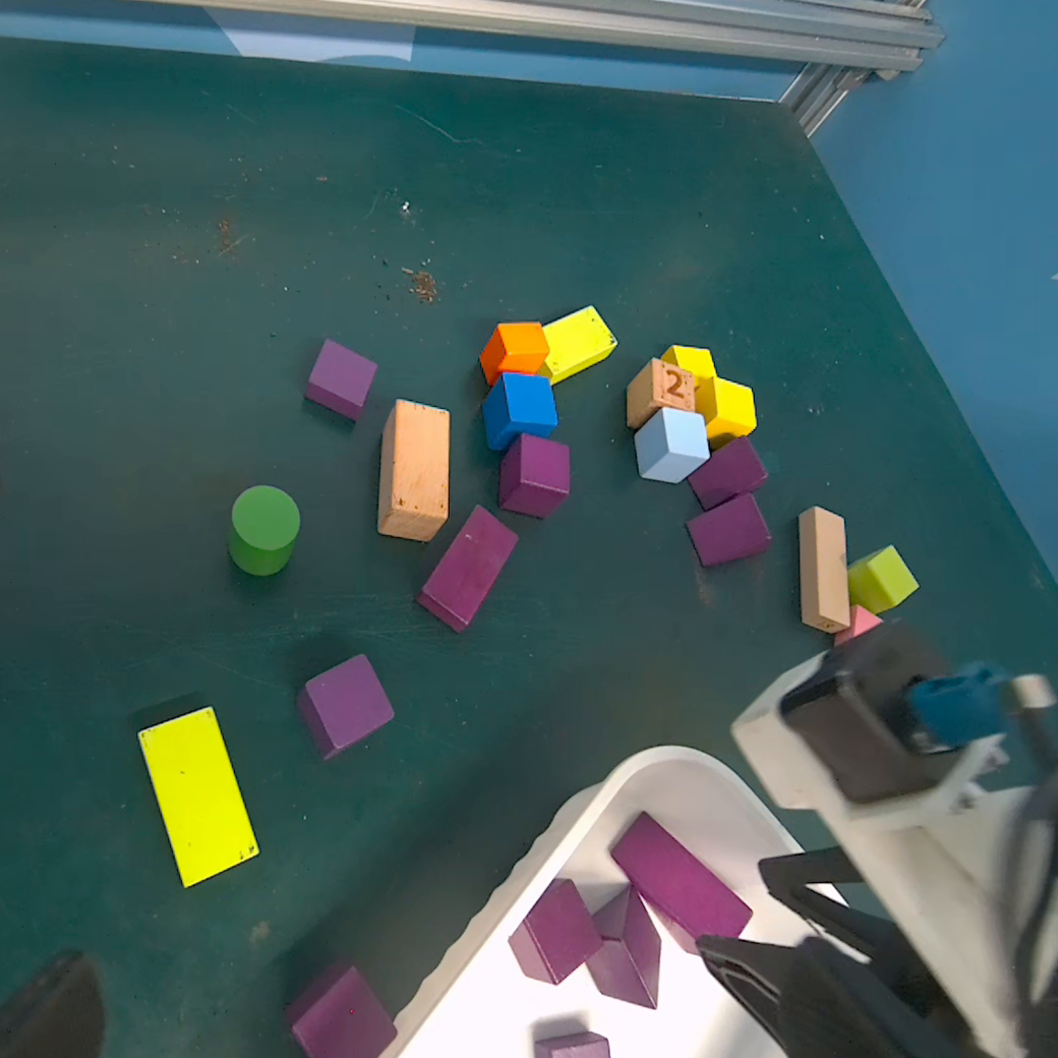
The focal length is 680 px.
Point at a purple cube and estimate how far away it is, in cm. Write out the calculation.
Position in the image: (341, 703)
Edge pixels: (307, 725), (382, 687)
Apparent span = sqrt((382 - 307)**2 + (725 - 687)**2) = 84 px
Actual span ~ 3.4 cm
Depth = focal length * actual span / apparent span = 680 * 3.4 / 84 = 27.5 cm
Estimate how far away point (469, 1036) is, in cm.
28.5
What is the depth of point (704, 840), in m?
0.324
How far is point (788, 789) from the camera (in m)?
0.180
